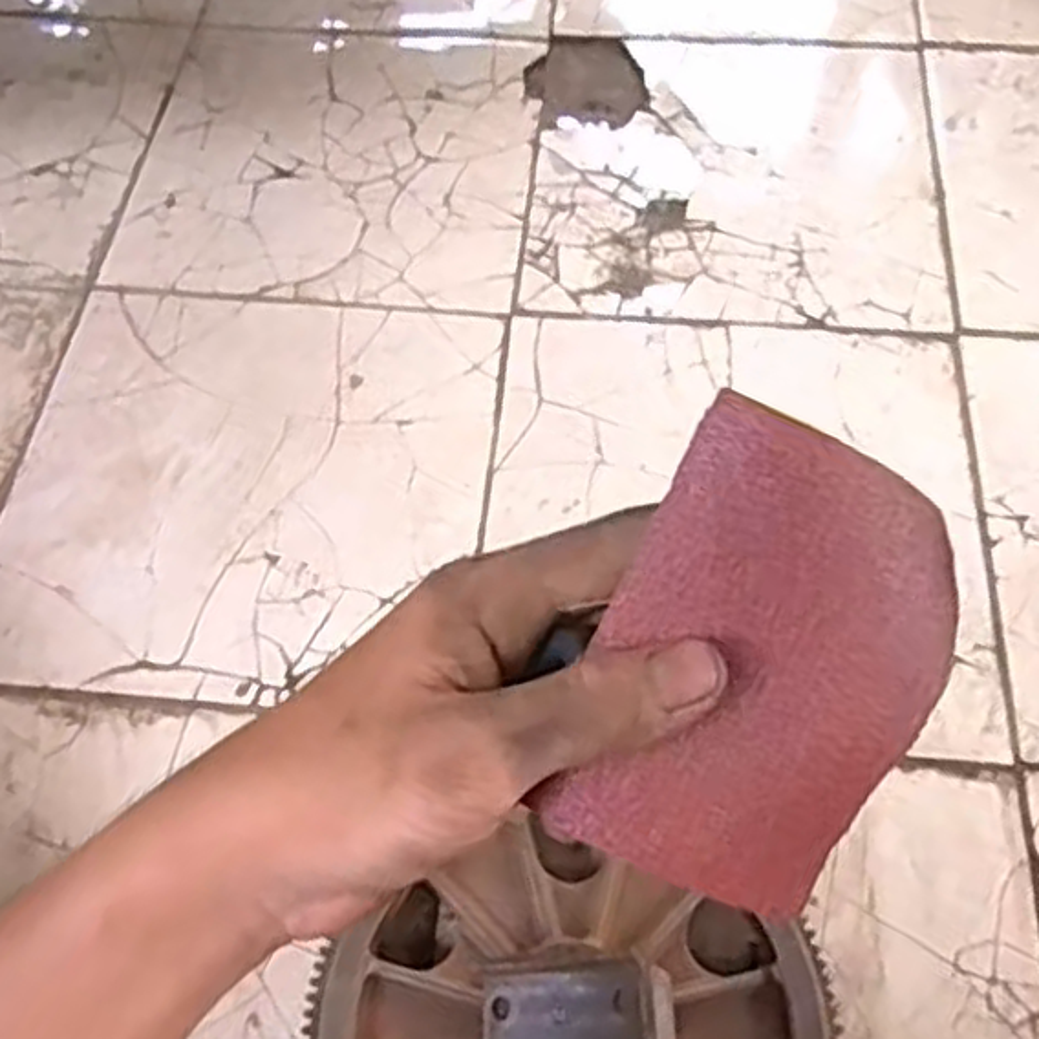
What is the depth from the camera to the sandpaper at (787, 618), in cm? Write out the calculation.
Edge pixels: (871, 457), (660, 879)
True size parallel to the image plane ~ 10.2 cm
Size in the image = sqrt((871 - 660)**2 + (879 - 457)**2) = 472 px
Focal length ~ 1110 px
Distance from the camera = focal length * true size / size in the image = 1110 * 10.2 / 472 = 24.0 cm
